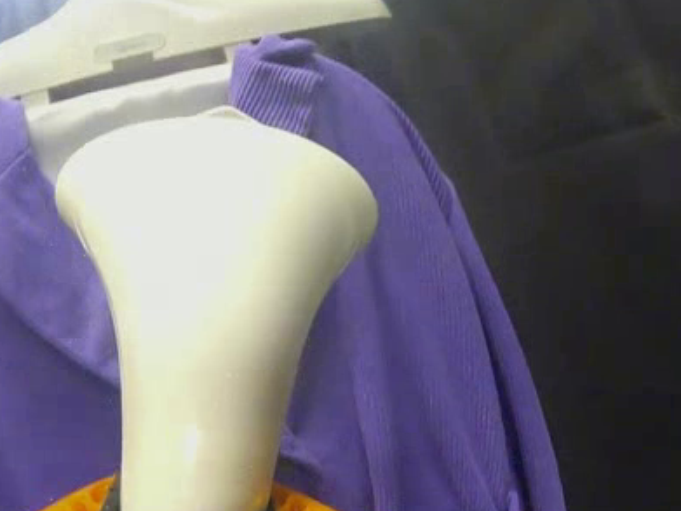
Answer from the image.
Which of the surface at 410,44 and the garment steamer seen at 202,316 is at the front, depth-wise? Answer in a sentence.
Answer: It looks like the garment steamer seen at 202,316 is nearer.
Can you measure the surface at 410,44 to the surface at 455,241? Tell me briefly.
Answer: About 34.3 in.
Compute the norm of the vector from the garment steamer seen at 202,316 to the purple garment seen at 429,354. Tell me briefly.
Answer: Just about 7.6 in.
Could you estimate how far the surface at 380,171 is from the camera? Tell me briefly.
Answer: 12.0 in or so.
